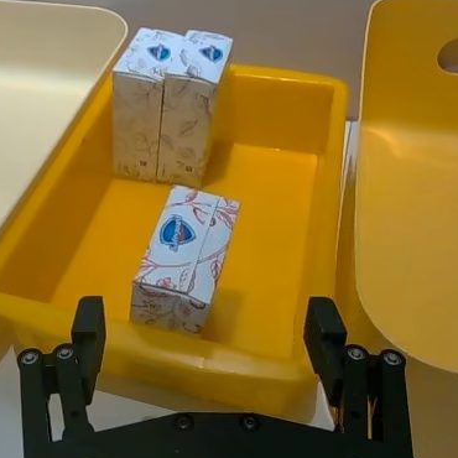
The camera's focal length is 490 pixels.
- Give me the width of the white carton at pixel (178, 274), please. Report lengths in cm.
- 3.4 cm
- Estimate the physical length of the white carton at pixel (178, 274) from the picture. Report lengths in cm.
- 6.7 cm
